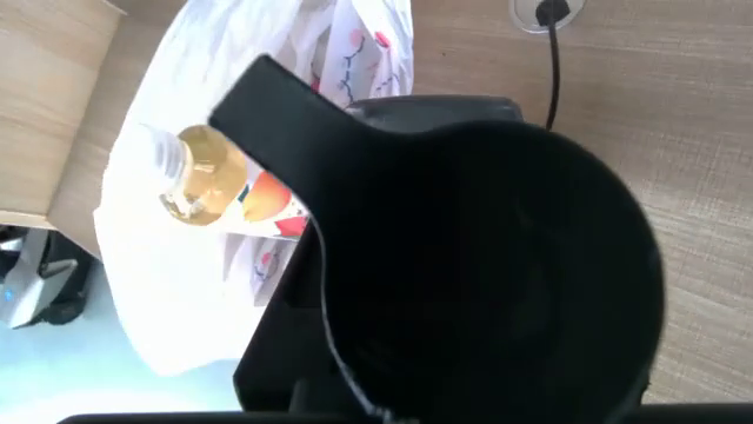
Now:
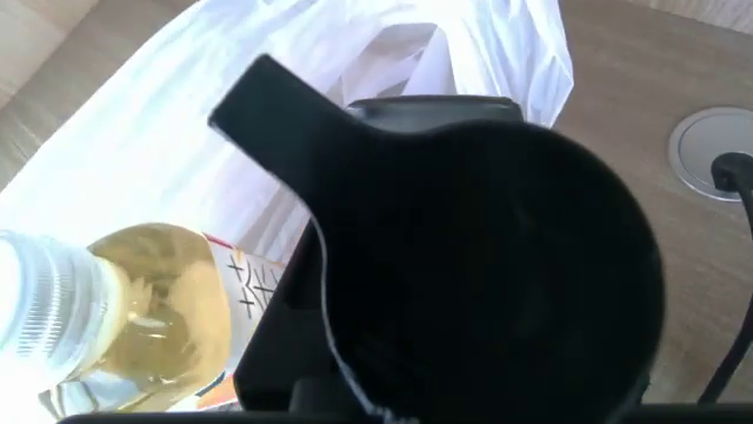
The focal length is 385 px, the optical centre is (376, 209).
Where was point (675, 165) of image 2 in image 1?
[515, 18]
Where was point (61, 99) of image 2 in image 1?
[113, 119]
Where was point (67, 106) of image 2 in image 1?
[118, 122]
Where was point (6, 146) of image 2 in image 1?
[89, 163]
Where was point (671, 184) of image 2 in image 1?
[513, 32]
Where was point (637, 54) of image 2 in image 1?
out of view
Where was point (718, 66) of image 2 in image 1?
out of view
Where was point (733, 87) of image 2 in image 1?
out of view
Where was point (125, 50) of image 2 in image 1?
[143, 69]
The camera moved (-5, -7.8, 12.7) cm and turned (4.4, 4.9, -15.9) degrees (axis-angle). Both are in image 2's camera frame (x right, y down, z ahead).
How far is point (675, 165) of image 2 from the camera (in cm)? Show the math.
Same point in image 1: (515, 18)
Lens distortion: small
Corrected for the turn = (515, 18) rotated by (-4.4, -4.9, 15.9) degrees = (515, 96)
Shift in x = 515 - 675 = -160 px
Pixels from centre = 515 - 376 = 139 px
Depth = (focal length · move right - pixels from centre · move ahead) / shift = (385 · (-5) - 139 · 12.7) / (-160) = (-1925 - 1765.3) / (-160) = -3690.3 / (-160) = 23.1 cm
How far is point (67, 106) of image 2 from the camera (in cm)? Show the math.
Same point in image 1: (118, 122)
Lens distortion: small
Corrected for the turn = (118, 122) rotated by (-4.4, -4.9, 15.9) degrees = (106, 74)
Shift in x = 106 - 67 = 39 px
Pixels from centre = 106 - 376 = -270 px
Depth = (focal length · move right - pixels from centre · move ahead) / shift = (385 · (-5) - (-270) · 12.7) / 39 = (-1925 - (-3429)) / 39 = 1504 / 39 = 38.6 cm
